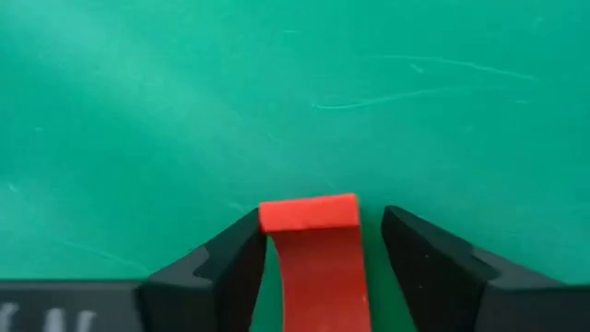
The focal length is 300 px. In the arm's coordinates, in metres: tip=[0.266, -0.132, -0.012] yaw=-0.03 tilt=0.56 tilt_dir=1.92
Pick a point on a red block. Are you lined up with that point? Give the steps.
Red block: pixel (312, 249)
Spot straight below the gripper: (325, 218)
Gap right in the image: about -0.003 m
Gap up in the image: about -0.009 m
Image right, in the arm's axes = (cos(yaw), sin(yaw)) = (cos(-0.03), sin(-0.03)) = (1.000, -0.030)
Image up, in the arm's axes = (-sin(yaw), cos(yaw)) = (0.030, 1.000)
Move = gap right * image right + gap up * image up = -0.003 * (1.000, -0.030) + (-0.009) * (0.030, 1.000) = (-0.003, -0.009) m
New position = tip + move = (0.266, -0.132) + (-0.003, -0.009) = (0.263, -0.141) m
Distance to move = sqrt((-0.003)^2 + (-0.009)^2) = 0.009 m
Lined up (within 0.02 m)? 0.009 < 0.02, so yes
